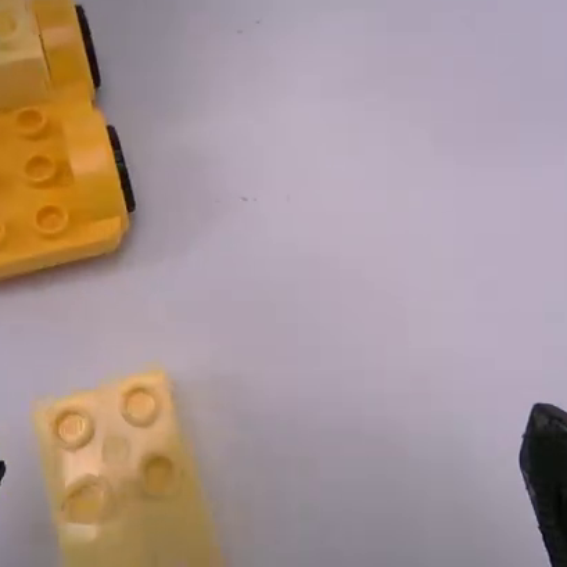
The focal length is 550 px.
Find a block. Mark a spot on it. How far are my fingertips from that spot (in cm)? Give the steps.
Where the fingertips would meet: pixel (259, 440), depth ≈ 9.5 cm
Block: pixel (125, 498), depth ≈ 12.0 cm
Forward = object depth - fingertip depth = 12.0 - 9.5 = 2.5 cm
Right of the fingertips ≈ -3.0 cm
Down from the fingertips ≈ 2.3 cm
Distance = √(forward² + right² + down²) = √(2.5² + (-3.0)² + 2.3²) = 4.5 cm
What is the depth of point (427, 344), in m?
0.168
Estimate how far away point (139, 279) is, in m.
0.164
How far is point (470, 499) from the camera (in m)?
0.150
